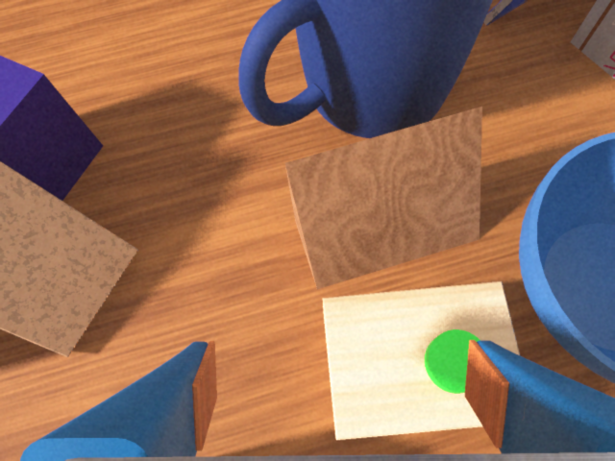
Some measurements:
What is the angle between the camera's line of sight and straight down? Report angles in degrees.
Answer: 22
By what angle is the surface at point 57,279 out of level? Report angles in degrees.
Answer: 51
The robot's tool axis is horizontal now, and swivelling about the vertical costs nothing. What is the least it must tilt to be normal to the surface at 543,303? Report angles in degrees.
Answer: 5
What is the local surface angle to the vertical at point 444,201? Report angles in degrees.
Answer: 32
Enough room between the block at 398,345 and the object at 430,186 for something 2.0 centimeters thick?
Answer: Nope
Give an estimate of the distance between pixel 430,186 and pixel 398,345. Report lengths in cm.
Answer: 6.3
